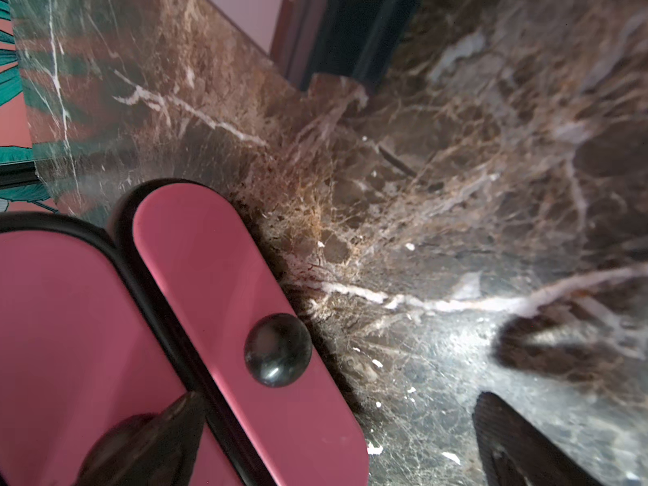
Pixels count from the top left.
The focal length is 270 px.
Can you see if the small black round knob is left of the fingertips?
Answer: Yes.
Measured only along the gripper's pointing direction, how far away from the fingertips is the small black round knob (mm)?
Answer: 27 millimeters.
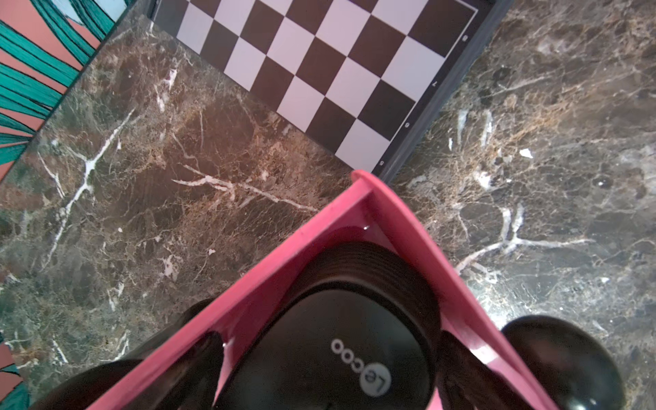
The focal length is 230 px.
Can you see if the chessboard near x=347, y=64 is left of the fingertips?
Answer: No.
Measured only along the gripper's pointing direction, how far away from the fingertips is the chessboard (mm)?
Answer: 119 millimeters.
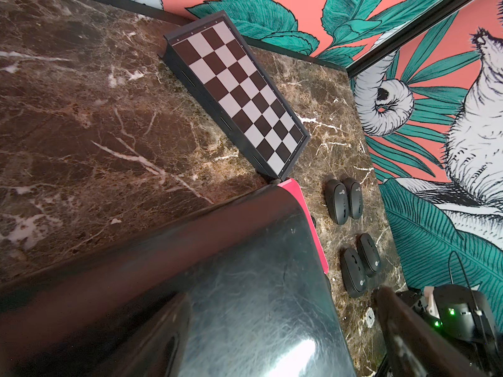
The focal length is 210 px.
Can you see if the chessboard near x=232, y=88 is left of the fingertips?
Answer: Yes.
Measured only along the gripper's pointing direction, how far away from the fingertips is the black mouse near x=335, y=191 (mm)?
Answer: 332 millimeters.
